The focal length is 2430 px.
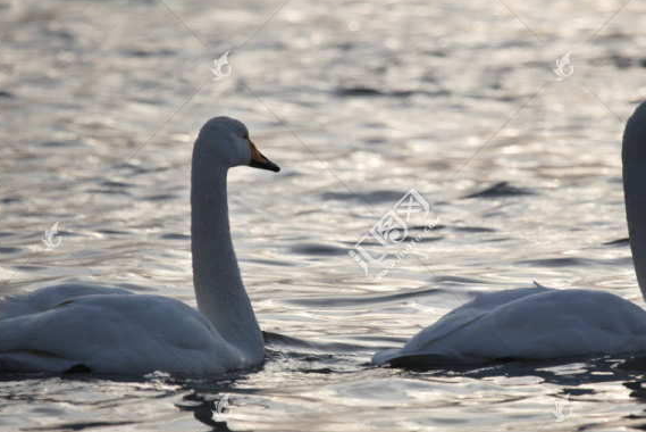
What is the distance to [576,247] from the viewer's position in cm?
2241

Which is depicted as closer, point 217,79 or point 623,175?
point 623,175

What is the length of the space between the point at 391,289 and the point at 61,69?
19.5m

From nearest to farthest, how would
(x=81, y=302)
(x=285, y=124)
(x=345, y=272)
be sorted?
(x=81, y=302) < (x=345, y=272) < (x=285, y=124)

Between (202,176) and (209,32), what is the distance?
96.5 ft

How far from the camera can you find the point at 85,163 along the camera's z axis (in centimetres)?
2819

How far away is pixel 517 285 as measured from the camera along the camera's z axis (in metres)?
19.8

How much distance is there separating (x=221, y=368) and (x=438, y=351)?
1364 millimetres

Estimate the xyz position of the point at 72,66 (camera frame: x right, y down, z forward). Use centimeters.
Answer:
(-404, -240, 3934)

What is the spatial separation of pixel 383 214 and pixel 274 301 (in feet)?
19.2

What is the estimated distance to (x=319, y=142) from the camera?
31367 mm

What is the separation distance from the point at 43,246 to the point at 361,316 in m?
4.20

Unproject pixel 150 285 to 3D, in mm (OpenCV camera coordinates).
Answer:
(-1395, 565, 19717)

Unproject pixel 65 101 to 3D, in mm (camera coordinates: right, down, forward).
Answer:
(-3640, -1612, 34510)

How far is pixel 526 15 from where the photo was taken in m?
48.5

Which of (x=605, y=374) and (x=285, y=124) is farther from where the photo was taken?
(x=285, y=124)

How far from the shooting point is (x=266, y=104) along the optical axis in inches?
1402

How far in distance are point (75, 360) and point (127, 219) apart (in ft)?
31.6

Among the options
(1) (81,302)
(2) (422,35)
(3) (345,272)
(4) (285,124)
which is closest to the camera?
(1) (81,302)

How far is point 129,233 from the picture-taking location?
22984 mm

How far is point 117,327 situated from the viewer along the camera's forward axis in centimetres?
1448

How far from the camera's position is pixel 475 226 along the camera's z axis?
24076mm

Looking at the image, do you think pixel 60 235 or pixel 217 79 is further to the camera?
pixel 217 79
